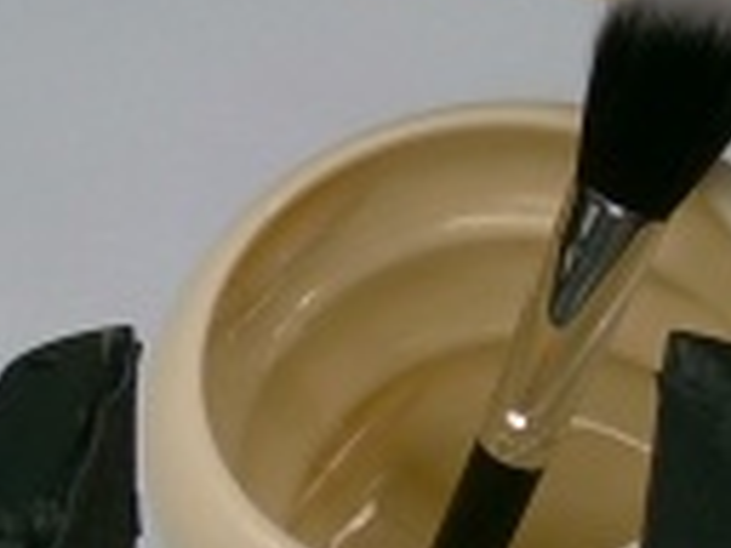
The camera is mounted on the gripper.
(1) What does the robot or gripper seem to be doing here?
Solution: It seems to be either putting something into a cream-coloured container or taking it out, though a single photo doesn't show which.
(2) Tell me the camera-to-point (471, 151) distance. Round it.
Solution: 20 centimeters
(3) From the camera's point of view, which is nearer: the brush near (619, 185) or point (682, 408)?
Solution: Point (682, 408)
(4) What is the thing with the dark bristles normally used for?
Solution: It looks like a makeup brush, normally used to apply powder or other cosmetics to the face.
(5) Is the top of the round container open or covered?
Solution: Open
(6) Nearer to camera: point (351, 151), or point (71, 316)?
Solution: Point (351, 151)
